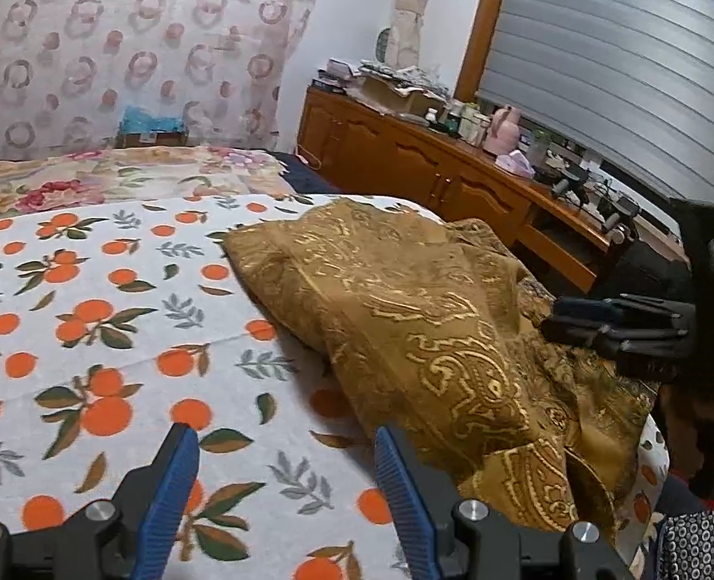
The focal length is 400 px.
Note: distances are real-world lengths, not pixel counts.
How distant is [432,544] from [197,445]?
0.249ft

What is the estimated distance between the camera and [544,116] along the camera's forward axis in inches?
63.56

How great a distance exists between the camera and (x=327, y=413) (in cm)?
21.1

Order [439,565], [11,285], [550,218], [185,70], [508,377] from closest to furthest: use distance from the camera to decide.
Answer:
[439,565] < [508,377] < [11,285] < [550,218] < [185,70]

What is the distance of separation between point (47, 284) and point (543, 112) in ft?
6.47

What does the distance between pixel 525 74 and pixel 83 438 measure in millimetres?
2105

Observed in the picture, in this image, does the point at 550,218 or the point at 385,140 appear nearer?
the point at 550,218

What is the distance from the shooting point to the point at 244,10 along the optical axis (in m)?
1.65

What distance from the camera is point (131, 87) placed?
61.82 inches

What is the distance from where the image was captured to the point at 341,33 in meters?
2.05

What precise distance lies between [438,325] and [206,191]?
1052 mm

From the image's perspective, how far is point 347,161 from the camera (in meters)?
2.02

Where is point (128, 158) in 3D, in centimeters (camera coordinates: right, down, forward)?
(-74.1, -46.5, 113.6)

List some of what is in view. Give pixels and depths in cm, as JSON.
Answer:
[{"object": "gold-brown garment", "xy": [423, 320], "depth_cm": 20.0}, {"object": "bed", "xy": [85, 353], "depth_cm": 18.9}]

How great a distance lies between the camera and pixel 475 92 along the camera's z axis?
73.44 inches

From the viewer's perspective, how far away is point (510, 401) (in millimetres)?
166

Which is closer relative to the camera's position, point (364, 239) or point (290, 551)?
point (290, 551)

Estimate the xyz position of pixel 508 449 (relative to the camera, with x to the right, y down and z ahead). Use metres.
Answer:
(0.070, 0.068, 0.160)
